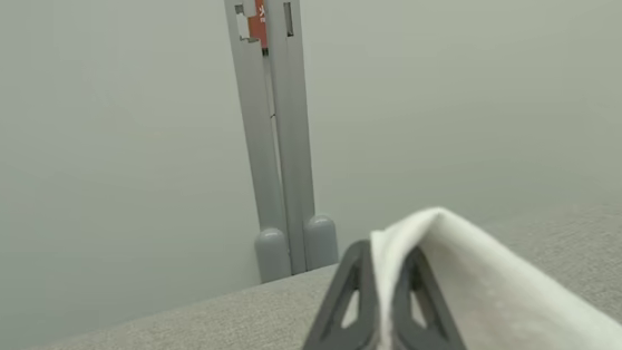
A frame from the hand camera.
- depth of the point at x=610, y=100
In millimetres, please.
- ~813 mm
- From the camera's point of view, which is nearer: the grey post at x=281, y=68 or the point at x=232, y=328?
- the point at x=232, y=328
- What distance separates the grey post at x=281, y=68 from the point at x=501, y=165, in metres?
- ~0.367 m
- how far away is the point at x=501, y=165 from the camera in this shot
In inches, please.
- ~30.9 in
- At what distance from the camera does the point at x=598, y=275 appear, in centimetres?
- ~32.8 cm
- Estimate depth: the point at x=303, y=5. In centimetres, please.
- ~60.5 cm
